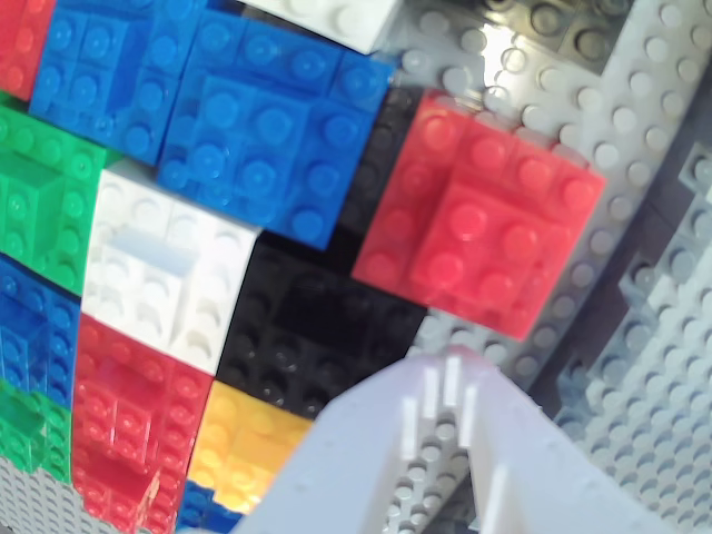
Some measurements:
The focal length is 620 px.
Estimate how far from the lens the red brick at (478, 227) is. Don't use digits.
eight centimetres
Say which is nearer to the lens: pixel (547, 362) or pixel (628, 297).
pixel (628, 297)
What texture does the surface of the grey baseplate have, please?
It is covered in regular rows of small round raised studs.
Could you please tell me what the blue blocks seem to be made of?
They seem to be made of shiny, hard plastic.
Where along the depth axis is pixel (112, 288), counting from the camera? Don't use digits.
nine centimetres
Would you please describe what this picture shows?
It shows a close-up view of red, blue, green, white, black and yellow toy building bricks on grey studded baseplates, with a blurry pale gripper at the bottom edge.
